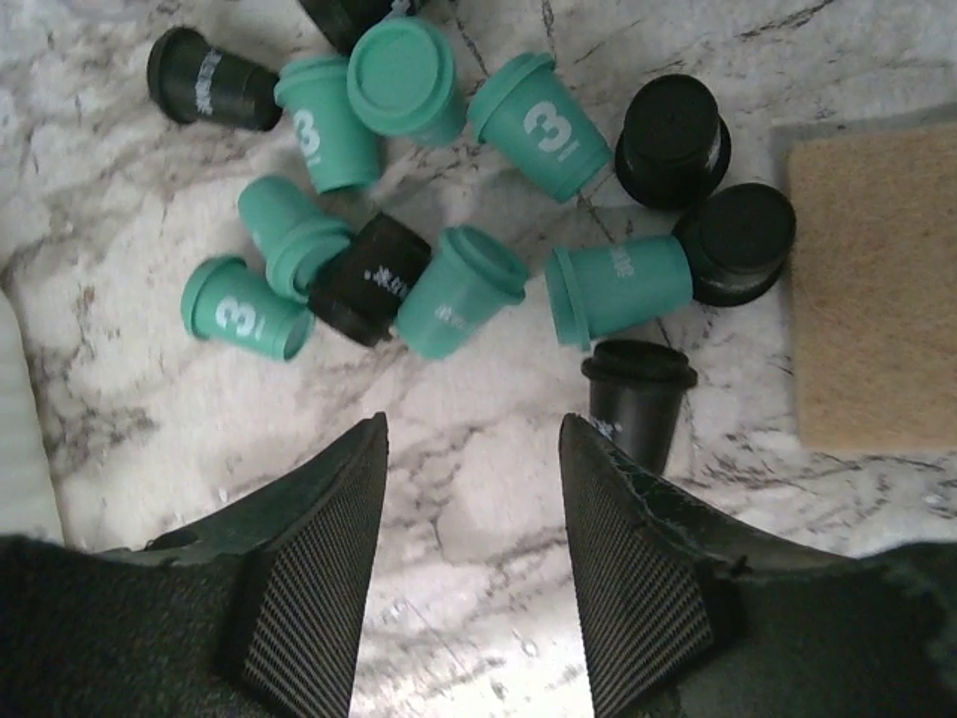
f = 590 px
**Question:** Hey, how wide's the teal-green cup-shaped coffee capsule located at 524,111? Answer in a sentence.
**Answer:** The span of the teal-green cup-shaped coffee capsule located at 524,111 from edge to edge is 2.8 cm.

**Question:** From the image, estimate how long the teal-green cup-shaped coffee capsule located at 524,111 really is. Answer in a sentence.
**Answer:** The physical length of the teal-green cup-shaped coffee capsule located at 524,111 comes to roughly 4.4 cm.

**Question:** How far into the scene is the teal-green cup-shaped coffee capsule located at 524,111, counting from the camera? Answer in a sentence.
**Answer:** The camera sees the teal-green cup-shaped coffee capsule located at 524,111 at a depth of 18.5 cm.

